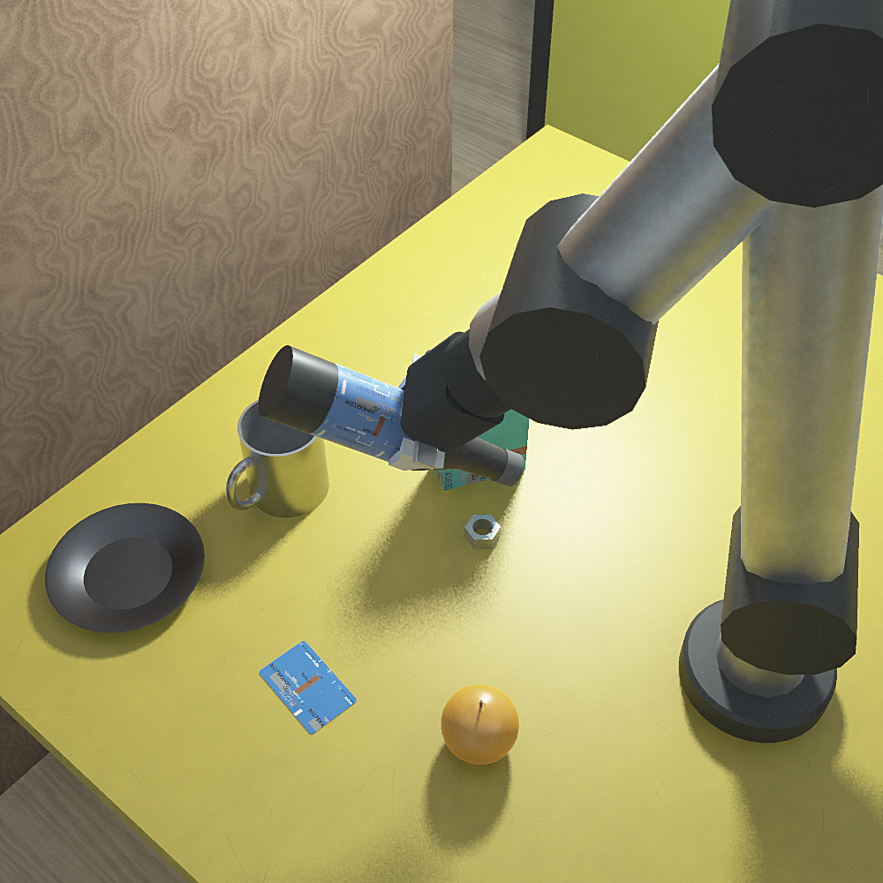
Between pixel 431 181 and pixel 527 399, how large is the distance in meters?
1.186

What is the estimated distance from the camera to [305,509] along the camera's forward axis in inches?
47.73

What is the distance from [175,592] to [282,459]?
0.169m

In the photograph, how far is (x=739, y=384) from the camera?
1.342m

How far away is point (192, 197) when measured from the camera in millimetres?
1455

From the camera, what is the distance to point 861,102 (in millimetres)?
578

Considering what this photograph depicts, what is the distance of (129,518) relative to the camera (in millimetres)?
1198

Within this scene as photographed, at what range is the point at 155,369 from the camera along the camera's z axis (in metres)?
1.564

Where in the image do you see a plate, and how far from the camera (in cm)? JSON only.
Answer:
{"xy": [124, 568], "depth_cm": 116.7}

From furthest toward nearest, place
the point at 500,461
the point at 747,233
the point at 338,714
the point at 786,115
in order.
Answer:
the point at 338,714, the point at 500,461, the point at 747,233, the point at 786,115

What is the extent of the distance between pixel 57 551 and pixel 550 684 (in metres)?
0.514

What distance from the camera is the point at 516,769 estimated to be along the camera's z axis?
102.9 cm

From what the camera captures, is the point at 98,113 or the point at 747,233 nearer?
the point at 747,233

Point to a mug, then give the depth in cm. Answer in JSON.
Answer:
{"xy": [278, 474], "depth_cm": 116.0}

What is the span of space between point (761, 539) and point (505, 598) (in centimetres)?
33.0

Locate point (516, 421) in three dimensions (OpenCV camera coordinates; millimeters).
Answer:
(77, -21, 1190)

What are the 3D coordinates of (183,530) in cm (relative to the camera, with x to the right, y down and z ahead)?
(-26.7, 9.2, 118.6)

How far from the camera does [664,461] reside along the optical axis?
1266 millimetres

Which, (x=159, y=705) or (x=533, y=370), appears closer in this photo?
(x=533, y=370)
